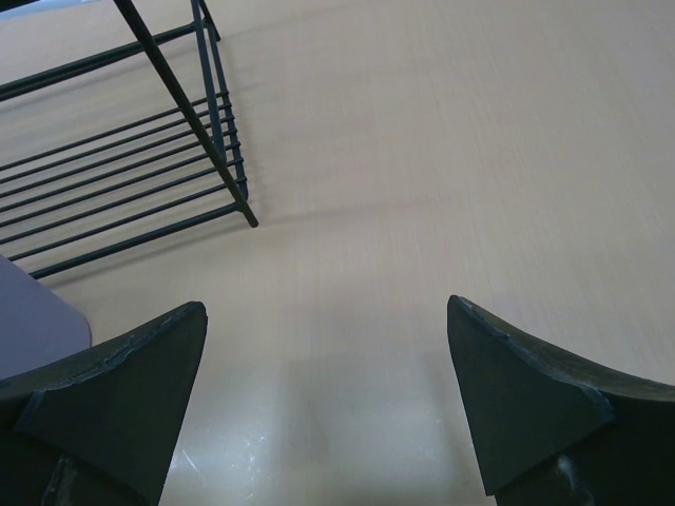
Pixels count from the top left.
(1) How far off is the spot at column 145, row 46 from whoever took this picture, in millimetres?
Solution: The spot at column 145, row 46 sits about 154 millimetres away.
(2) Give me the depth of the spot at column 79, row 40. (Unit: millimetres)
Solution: Roughly 380 millimetres.
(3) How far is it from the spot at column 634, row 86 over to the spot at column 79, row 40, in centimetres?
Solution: Roughly 44.8 centimetres in a straight line.
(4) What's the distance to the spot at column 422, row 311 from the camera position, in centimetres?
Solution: Estimated at 20.1 centimetres.
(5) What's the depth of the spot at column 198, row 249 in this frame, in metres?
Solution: I'd estimate 0.241 metres.
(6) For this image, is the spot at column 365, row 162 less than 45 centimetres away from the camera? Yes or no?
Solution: yes
